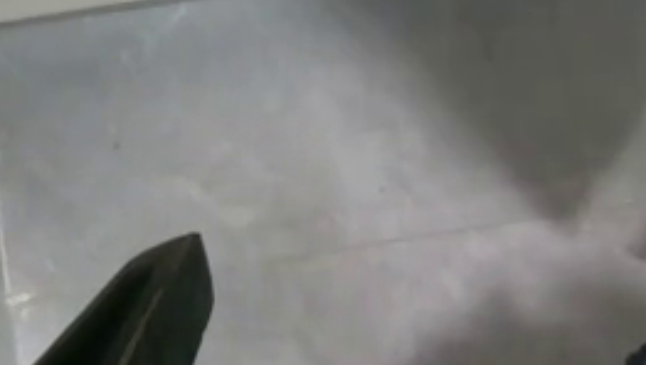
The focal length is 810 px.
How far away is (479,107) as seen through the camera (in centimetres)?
78.0

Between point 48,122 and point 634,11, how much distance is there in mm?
566

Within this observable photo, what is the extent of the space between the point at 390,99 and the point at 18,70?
0.35 metres

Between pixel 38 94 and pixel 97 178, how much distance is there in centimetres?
9.6

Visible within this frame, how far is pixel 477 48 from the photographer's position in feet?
2.58

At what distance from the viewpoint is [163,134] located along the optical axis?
31.68 inches

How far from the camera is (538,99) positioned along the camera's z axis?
2.547 ft

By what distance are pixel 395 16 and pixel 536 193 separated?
215mm

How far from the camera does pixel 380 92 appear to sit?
0.79 m

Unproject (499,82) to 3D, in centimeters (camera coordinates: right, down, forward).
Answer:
(16.9, -9.6, 78.2)

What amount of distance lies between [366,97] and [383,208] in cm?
10.7

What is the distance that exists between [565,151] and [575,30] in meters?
0.12

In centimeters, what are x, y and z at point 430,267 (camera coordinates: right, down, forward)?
(10.1, 7.9, 75.7)

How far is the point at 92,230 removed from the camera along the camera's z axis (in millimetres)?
794

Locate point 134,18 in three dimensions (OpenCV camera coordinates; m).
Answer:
(-0.172, -0.150, 0.826)

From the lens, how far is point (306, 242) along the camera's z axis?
773 millimetres

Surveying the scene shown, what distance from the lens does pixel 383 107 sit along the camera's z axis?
0.79 meters

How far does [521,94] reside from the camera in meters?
0.78
